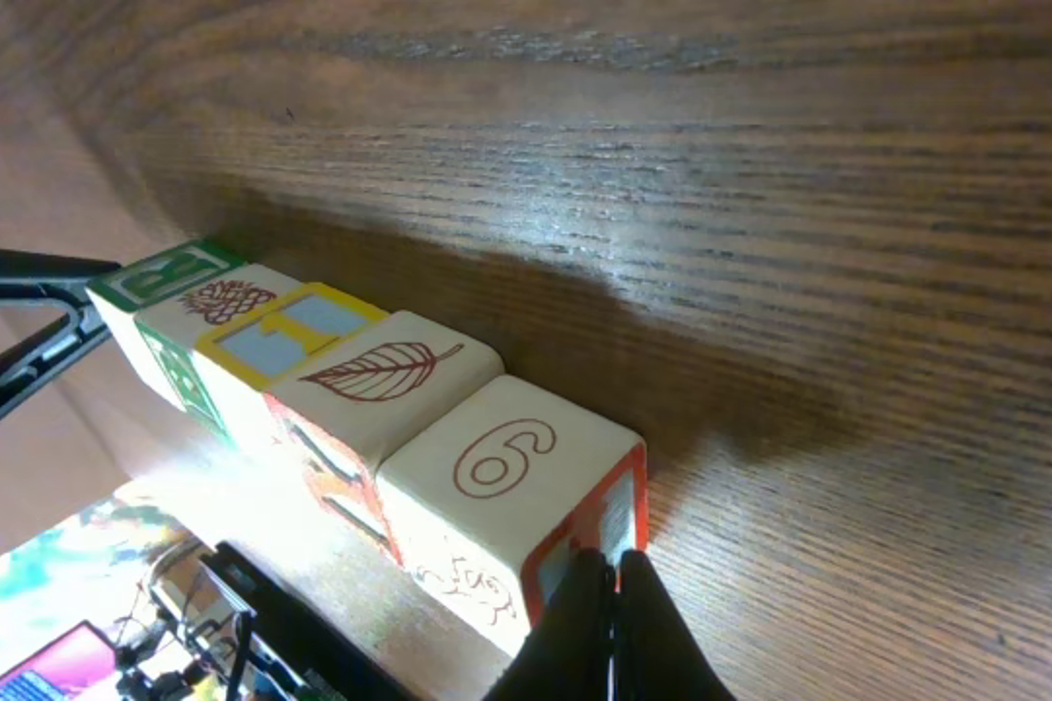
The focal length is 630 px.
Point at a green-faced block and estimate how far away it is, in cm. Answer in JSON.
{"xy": [170, 353], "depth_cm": 13.6}
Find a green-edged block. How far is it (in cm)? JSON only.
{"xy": [166, 273], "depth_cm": 15.6}
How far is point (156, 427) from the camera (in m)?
0.41
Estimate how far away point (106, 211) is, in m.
0.22
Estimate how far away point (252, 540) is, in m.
0.40
